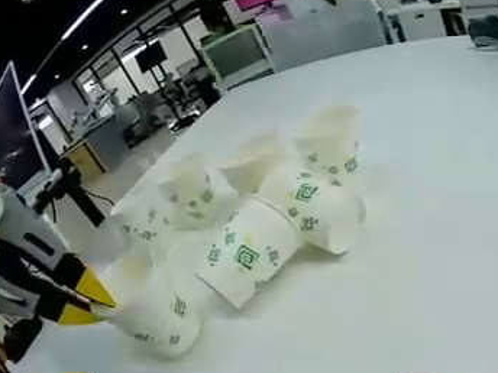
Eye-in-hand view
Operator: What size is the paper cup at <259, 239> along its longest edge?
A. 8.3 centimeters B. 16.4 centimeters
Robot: A
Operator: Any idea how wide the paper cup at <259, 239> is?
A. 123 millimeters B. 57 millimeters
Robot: B
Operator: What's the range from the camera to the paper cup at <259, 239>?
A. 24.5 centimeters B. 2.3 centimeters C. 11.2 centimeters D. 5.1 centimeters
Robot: A
